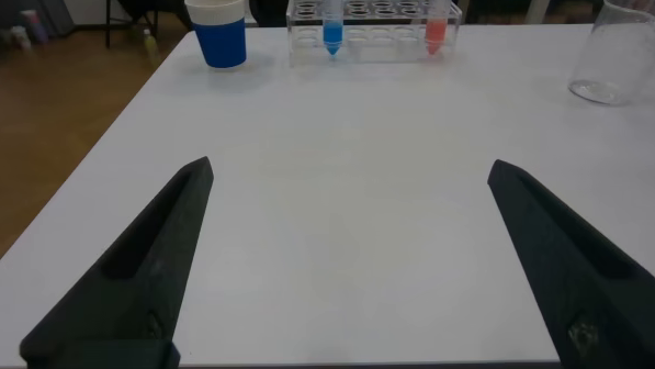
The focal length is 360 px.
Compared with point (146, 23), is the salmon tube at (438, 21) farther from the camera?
No
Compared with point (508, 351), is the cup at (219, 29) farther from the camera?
Yes
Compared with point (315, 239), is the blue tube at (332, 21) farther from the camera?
Yes
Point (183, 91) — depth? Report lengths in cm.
45.9 cm
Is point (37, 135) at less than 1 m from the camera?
No
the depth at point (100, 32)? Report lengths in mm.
2667 mm
